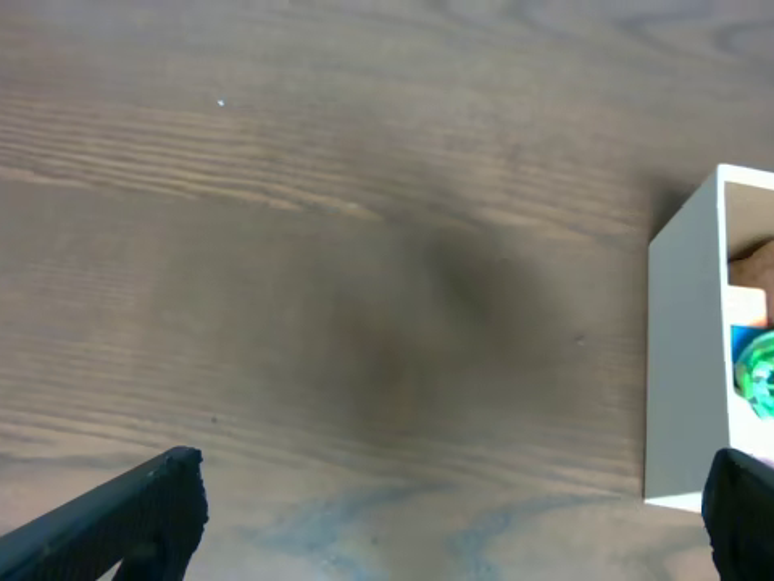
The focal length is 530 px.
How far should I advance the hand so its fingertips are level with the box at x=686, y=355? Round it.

around 19 cm

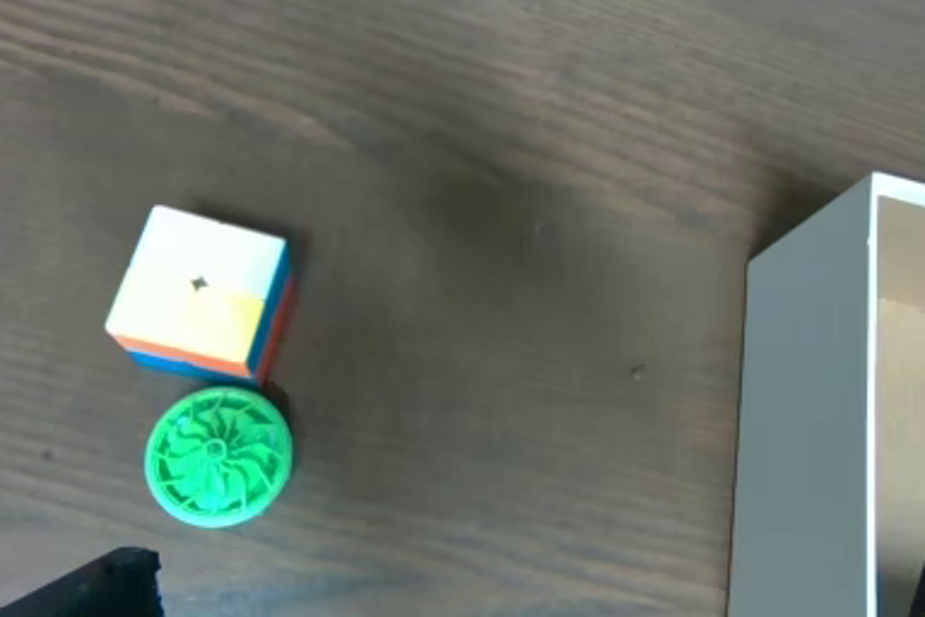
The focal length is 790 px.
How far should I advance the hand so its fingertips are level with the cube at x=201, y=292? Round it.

around 18 cm

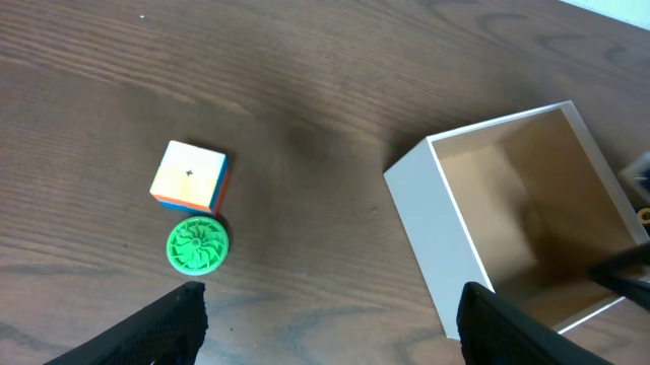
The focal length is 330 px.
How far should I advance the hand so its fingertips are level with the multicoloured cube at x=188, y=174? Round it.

around 18 cm

